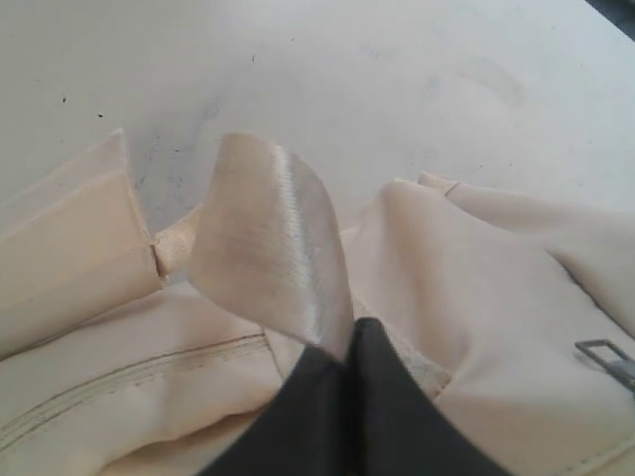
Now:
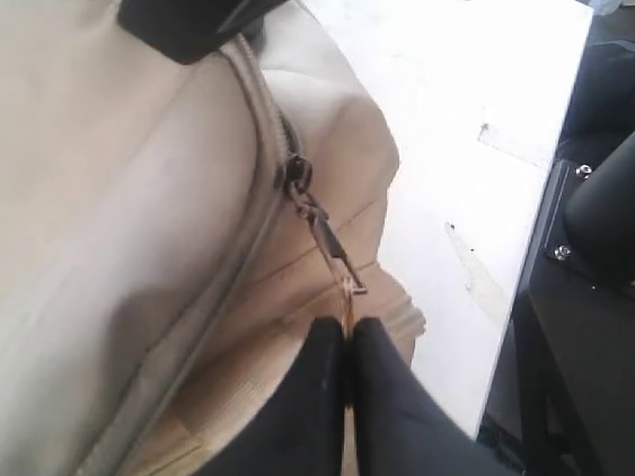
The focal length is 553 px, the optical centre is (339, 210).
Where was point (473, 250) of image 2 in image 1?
out of view
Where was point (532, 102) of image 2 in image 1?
out of view
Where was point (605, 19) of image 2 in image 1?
out of view
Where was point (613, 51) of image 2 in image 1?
out of view
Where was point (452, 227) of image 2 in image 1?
out of view
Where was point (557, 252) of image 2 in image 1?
out of view
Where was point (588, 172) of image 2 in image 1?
out of view
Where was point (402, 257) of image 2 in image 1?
out of view
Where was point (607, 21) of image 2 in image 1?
out of view
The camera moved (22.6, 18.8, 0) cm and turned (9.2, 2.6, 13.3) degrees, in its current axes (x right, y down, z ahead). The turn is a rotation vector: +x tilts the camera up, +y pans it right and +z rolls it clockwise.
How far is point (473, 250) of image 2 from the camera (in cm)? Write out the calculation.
Match in image 1: out of view, so can't triangulate
Depth: about 33.8 cm
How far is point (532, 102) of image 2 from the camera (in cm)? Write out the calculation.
Match in image 1: out of view, so can't triangulate
Depth: about 42.5 cm
